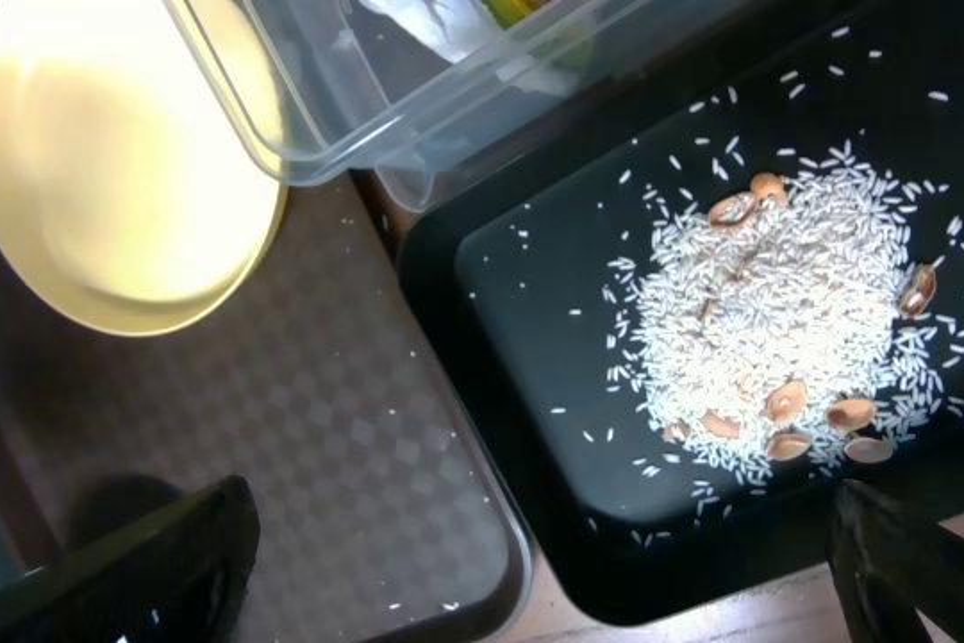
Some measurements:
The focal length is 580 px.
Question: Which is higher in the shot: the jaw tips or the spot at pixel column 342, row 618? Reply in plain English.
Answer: The jaw tips are higher in the shot.

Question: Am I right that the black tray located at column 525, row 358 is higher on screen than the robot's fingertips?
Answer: Yes.

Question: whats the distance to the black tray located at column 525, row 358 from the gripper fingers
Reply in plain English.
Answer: Something like 17.3 cm.

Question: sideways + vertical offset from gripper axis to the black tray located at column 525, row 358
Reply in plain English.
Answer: Move the gripper 0.5 cm left and 5.6 cm down.

